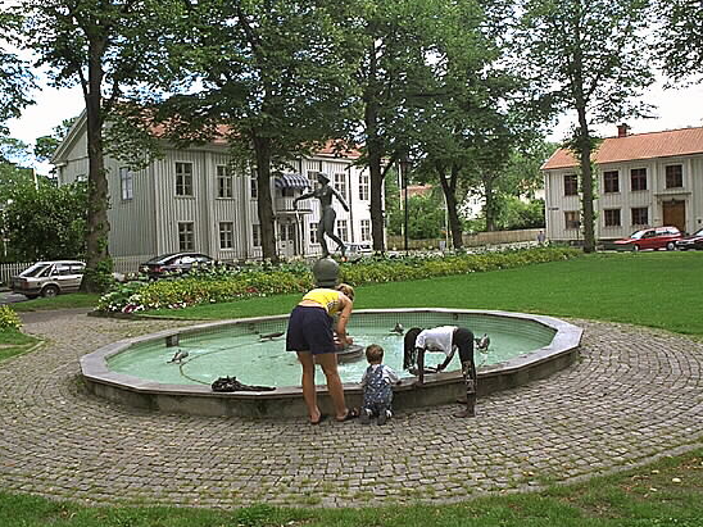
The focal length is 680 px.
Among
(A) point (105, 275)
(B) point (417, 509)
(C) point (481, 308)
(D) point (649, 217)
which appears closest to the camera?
(B) point (417, 509)

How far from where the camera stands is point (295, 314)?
6.72 metres

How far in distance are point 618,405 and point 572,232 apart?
167ft

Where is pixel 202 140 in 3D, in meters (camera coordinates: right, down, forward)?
(-6.54, -5.39, 29.71)

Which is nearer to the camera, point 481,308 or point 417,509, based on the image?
point 417,509

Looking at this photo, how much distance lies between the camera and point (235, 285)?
20.4 m

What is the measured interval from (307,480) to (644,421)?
11.1ft

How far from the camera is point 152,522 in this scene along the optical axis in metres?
4.53

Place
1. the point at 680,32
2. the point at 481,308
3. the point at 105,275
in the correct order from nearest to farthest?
the point at 481,308 < the point at 105,275 < the point at 680,32

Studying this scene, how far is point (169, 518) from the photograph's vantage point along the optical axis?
458 centimetres

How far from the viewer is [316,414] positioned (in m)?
6.88

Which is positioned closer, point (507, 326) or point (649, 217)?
point (507, 326)

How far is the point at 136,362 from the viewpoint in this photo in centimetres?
1097

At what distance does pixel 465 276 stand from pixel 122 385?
19.7 meters

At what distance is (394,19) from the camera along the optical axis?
100 ft

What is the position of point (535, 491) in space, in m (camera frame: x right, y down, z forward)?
(1.31, 1.63, 4.88)

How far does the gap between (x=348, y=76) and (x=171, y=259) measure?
12.4 meters

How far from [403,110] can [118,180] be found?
1820 cm

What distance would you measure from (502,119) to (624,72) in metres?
6.74

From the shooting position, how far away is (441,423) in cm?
671

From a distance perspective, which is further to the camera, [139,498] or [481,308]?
[481,308]

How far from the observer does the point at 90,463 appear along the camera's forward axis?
591 cm

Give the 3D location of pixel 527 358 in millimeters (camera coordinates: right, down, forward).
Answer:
(2181, 1174, 8459)
